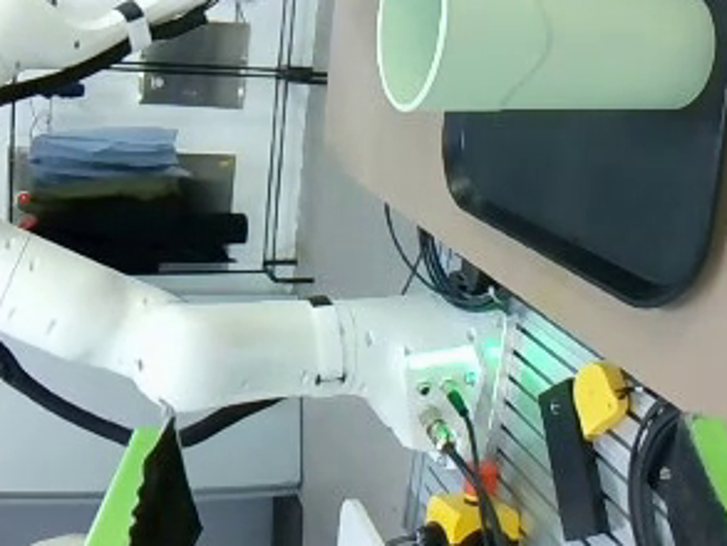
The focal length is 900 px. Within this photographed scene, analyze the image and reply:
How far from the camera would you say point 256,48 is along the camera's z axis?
423.9 cm

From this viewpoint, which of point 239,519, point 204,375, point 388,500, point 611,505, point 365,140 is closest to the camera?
point 611,505

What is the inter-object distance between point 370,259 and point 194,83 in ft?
4.329

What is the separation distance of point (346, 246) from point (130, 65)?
4.453 feet

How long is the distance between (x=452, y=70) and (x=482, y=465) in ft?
2.184

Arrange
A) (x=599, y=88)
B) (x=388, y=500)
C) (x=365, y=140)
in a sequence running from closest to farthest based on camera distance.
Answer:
(x=599, y=88)
(x=365, y=140)
(x=388, y=500)

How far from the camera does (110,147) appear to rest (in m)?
4.133

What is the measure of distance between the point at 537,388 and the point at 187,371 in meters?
0.352

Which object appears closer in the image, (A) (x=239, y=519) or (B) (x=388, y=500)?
(B) (x=388, y=500)

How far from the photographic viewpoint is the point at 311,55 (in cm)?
432.2

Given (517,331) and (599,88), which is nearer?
(599,88)

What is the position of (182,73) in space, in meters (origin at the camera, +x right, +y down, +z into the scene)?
(-0.873, -0.943, 4.180)

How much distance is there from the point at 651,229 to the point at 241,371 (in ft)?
1.726

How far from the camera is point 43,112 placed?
4028 millimetres

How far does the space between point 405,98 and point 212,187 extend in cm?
400.7

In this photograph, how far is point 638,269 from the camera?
49.7 centimetres

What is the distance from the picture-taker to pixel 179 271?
4389mm

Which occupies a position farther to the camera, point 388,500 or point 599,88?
point 388,500

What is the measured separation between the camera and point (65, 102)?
159.66 inches

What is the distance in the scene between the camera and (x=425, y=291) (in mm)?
1053

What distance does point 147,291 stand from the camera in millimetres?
893

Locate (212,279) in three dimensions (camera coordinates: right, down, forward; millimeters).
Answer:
(-753, 36, 4447)

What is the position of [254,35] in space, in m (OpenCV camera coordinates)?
(-0.533, -1.132, 4.215)
